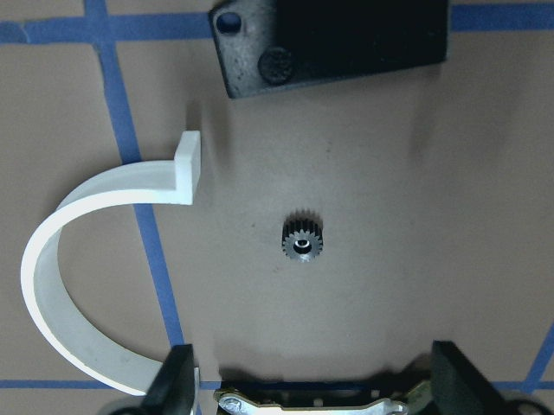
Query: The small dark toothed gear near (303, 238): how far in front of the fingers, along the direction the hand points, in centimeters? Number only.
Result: 4.8
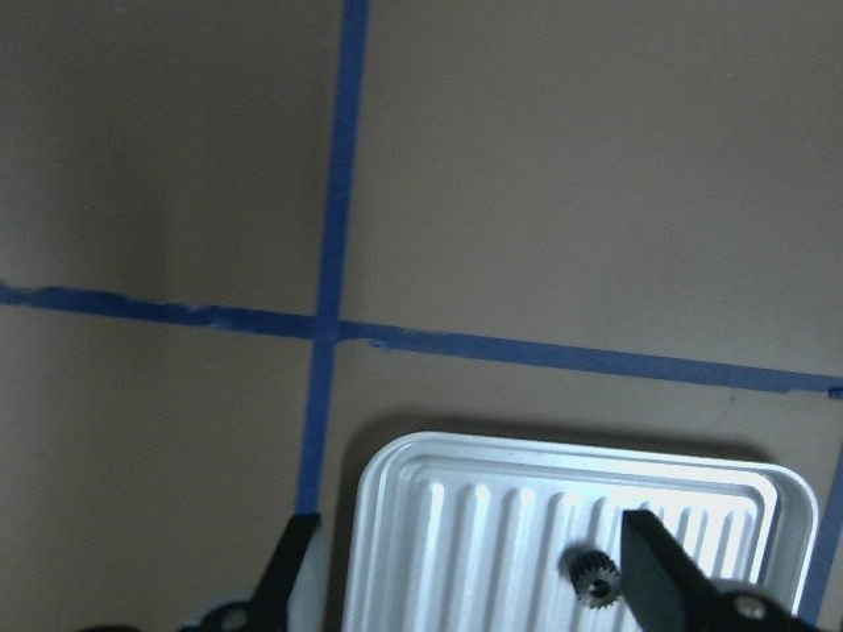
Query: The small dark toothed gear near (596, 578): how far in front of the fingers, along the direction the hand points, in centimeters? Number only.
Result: 9.8
